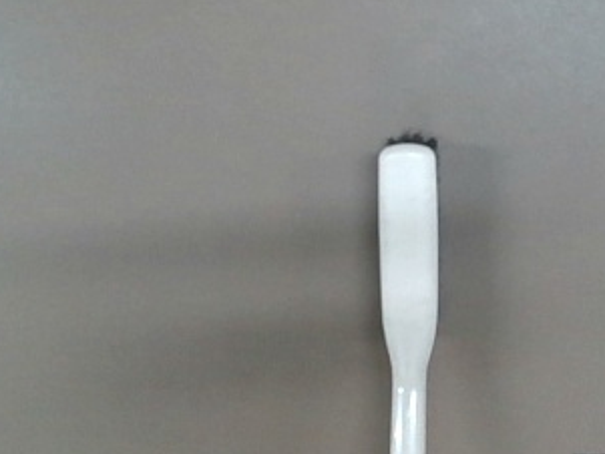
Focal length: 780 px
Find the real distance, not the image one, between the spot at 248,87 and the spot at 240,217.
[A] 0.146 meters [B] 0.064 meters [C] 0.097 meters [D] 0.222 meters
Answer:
[C] 0.097 meters
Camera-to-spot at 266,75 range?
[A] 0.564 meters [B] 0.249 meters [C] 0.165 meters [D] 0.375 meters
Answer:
[A] 0.564 meters
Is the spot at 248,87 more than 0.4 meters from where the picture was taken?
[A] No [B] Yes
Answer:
[B] Yes
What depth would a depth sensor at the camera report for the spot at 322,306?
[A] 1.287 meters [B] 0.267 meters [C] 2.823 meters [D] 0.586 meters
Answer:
[D] 0.586 meters
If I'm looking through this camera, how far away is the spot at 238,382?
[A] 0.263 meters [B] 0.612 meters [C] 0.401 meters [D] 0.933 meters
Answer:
[B] 0.612 meters
